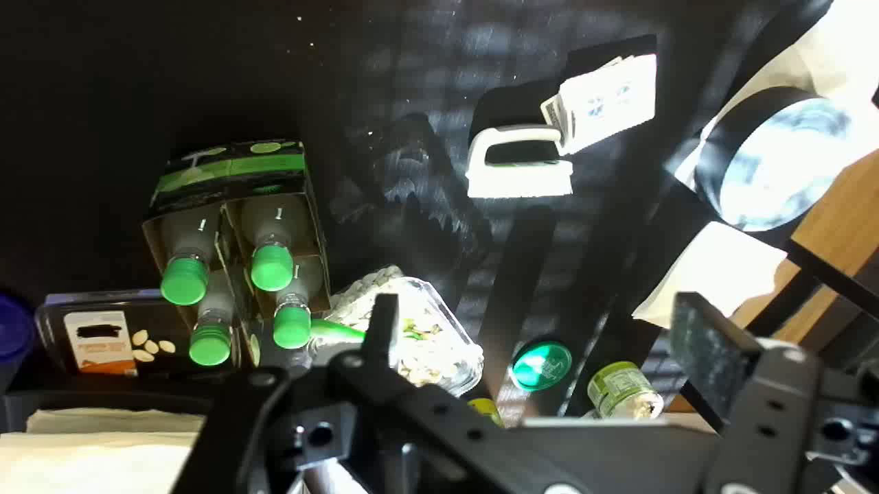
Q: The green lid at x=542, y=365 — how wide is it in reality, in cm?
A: 8.5 centimeters
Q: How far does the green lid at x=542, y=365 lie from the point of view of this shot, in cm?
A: 70.3 centimeters
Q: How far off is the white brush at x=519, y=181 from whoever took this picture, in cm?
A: 51.3 centimeters
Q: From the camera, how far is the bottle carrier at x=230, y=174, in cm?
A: 40.1 centimeters
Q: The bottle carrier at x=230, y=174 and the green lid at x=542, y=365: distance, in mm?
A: 484 millimeters
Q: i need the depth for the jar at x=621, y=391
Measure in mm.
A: 729 millimeters
